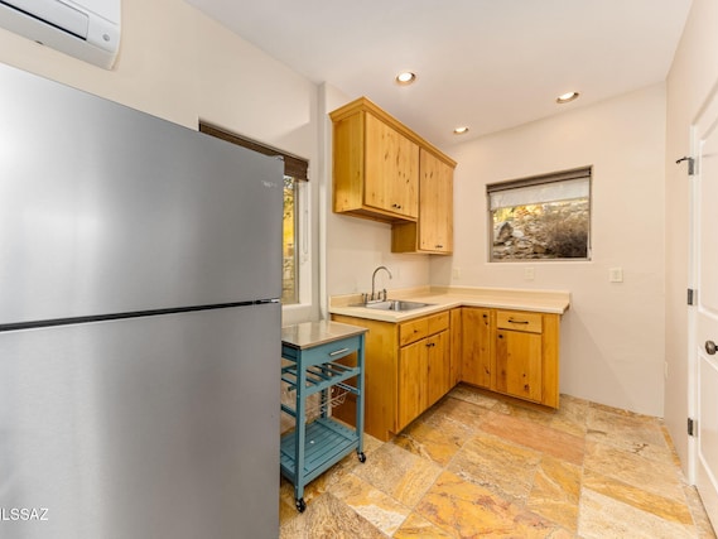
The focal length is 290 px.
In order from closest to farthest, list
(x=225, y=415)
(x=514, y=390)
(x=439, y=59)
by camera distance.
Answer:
(x=225, y=415) → (x=439, y=59) → (x=514, y=390)

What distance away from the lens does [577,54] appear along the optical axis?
205 centimetres

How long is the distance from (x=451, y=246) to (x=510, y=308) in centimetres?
108

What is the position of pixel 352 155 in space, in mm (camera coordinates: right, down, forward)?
(-61, -860, 2214)

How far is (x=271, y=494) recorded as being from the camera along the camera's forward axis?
3.60 ft

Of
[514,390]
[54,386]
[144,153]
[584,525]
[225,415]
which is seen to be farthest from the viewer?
[514,390]

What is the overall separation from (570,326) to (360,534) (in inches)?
99.2

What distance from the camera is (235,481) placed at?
0.97m

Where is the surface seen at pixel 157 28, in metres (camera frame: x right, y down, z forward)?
(-1.05, -1.25, 1.45)

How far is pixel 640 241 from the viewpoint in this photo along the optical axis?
2.53 metres

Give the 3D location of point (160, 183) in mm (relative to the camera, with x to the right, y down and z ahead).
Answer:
(-554, -238, 775)

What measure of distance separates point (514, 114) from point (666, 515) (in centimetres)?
294

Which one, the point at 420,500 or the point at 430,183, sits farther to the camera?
the point at 430,183

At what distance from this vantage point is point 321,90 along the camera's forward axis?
7.51 ft

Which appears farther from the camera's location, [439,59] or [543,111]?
[543,111]

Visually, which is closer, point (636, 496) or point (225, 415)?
point (225, 415)

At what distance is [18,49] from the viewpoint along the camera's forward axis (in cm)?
108

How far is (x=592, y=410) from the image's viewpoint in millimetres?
2593

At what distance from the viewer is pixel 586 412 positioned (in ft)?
8.43

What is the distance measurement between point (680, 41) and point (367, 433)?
327 cm

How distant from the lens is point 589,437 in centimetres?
219

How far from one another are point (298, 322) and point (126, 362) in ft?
4.70

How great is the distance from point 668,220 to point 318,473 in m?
3.01
